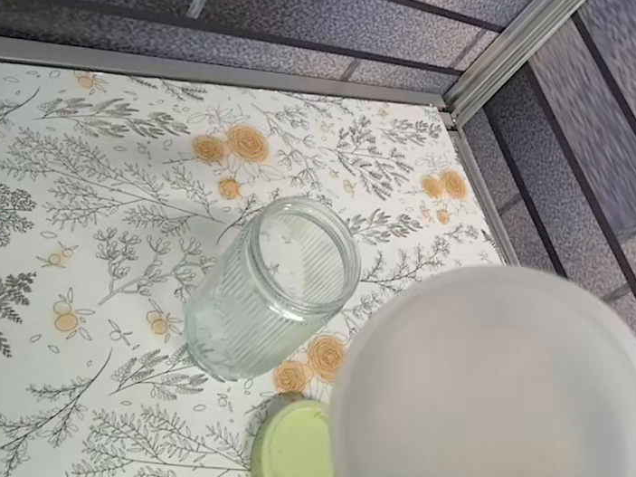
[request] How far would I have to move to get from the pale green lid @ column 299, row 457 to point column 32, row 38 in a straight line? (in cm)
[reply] ~39.1 centimetres
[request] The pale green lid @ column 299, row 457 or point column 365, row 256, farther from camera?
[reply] Point column 365, row 256
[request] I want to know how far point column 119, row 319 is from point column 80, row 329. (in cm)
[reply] ~2.5 centimetres
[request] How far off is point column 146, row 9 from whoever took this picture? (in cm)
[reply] ~57.0 centimetres
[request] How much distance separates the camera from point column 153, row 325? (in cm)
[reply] ~47.6 centimetres
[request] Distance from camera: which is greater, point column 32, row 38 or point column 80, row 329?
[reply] Point column 32, row 38
